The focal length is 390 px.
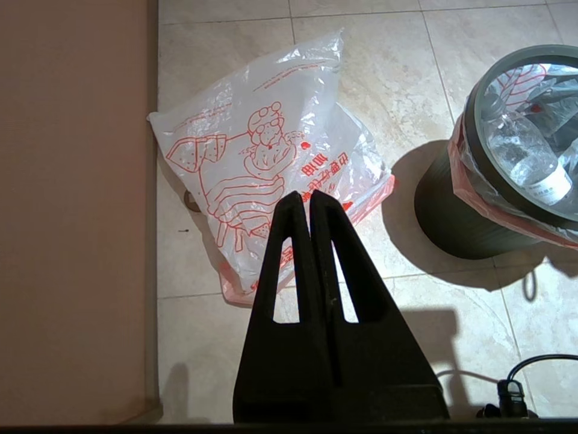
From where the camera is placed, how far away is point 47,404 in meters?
0.344

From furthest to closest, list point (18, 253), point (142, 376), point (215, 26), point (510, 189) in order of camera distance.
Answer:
point (215, 26)
point (142, 376)
point (510, 189)
point (18, 253)

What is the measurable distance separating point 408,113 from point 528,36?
1.508 ft

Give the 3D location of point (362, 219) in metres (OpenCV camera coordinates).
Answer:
(0.136, 0.003, 0.754)

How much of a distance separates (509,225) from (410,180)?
353mm

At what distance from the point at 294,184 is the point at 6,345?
1.500 ft

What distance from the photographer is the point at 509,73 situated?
55.6 cm

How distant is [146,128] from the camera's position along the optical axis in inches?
29.75

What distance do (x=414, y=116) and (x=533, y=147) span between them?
0.358 m

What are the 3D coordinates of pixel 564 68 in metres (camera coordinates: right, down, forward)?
(0.384, -0.207, 0.572)

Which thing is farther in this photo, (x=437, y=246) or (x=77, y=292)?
(x=437, y=246)

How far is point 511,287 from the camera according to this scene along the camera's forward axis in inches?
29.71

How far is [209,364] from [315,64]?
1.866 ft

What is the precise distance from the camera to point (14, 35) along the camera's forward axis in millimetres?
334

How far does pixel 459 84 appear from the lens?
98.3 centimetres

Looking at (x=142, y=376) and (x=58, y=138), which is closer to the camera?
(x=58, y=138)

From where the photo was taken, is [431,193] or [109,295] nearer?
[109,295]

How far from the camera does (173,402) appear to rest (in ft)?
2.110

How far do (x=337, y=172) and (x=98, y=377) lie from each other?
19.20 inches

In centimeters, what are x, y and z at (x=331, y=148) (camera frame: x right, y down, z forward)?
(7.3, -12.2, 70.6)

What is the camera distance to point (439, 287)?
2.451ft

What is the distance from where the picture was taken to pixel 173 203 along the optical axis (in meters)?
0.788

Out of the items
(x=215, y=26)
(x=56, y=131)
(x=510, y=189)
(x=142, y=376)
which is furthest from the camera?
(x=215, y=26)
